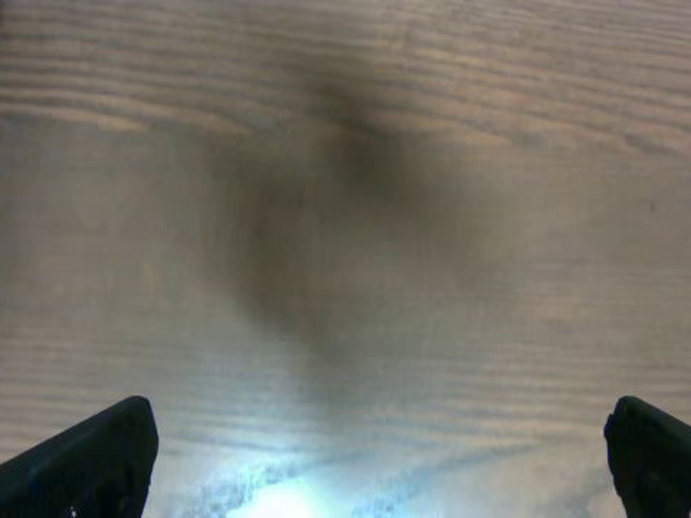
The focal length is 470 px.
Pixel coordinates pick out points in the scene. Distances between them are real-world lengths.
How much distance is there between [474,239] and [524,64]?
0.420 feet

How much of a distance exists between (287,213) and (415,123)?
0.10 meters

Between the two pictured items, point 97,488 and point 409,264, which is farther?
point 409,264

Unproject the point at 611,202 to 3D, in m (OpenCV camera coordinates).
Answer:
(0.172, -0.037, 0.290)

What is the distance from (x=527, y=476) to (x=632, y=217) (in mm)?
174

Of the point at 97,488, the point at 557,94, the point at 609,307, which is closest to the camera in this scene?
the point at 97,488

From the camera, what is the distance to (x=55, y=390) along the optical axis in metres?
0.26

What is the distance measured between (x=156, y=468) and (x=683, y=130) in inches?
15.29

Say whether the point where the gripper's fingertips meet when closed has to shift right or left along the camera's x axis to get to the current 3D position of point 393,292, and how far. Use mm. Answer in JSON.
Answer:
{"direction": "right", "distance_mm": 23}

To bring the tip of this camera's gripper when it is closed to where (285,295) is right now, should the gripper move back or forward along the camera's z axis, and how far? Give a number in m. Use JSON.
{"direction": "forward", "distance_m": 0.175}

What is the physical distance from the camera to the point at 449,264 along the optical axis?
278 mm

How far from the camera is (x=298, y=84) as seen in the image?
29.4 cm

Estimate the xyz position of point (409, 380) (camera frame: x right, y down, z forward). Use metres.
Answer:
(0.037, 0.069, 0.265)

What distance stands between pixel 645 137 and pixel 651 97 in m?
0.03

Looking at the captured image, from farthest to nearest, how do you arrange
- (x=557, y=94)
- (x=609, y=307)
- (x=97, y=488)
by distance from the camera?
(x=557, y=94) → (x=609, y=307) → (x=97, y=488)

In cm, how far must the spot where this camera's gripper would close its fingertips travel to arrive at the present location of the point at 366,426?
17.5

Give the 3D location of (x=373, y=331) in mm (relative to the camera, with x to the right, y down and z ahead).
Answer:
(17, 42, 269)

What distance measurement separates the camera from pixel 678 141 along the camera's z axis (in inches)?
11.82

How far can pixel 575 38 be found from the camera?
12.22 inches

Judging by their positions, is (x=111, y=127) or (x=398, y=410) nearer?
(x=398, y=410)

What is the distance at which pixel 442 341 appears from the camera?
0.27 metres

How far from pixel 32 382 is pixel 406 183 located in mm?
233

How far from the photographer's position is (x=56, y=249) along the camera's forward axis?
269 millimetres

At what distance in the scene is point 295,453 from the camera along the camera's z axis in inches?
10.05

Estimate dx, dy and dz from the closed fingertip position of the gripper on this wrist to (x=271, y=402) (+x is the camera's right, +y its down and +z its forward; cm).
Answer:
(-4.6, 4.5, 16.4)

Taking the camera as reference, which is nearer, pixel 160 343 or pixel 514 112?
pixel 160 343

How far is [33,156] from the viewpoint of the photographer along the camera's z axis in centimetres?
27.7
